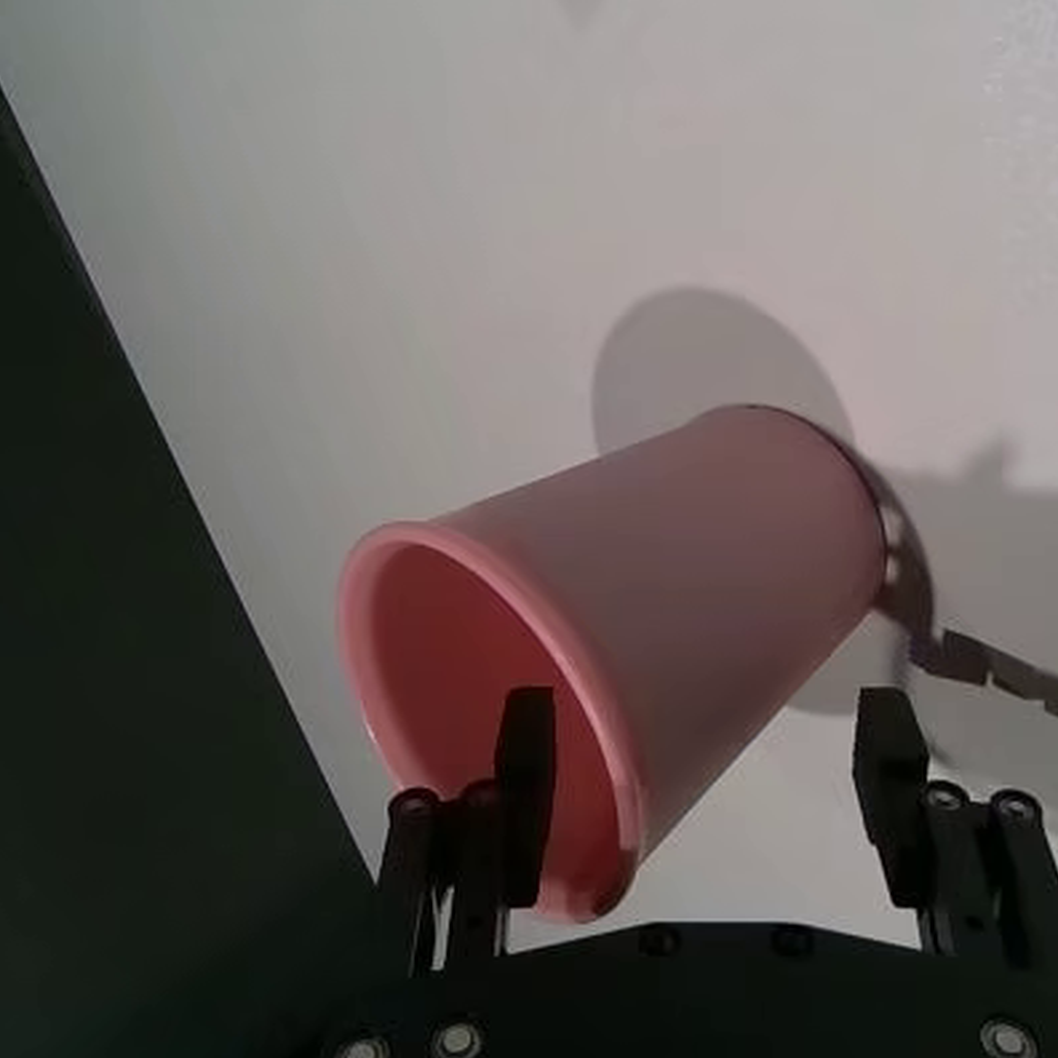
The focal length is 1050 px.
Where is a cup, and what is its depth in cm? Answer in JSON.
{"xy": [621, 618], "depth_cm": 14.4}
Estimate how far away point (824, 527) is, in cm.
18.4
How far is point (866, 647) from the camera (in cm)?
21.2
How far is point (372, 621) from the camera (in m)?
0.177
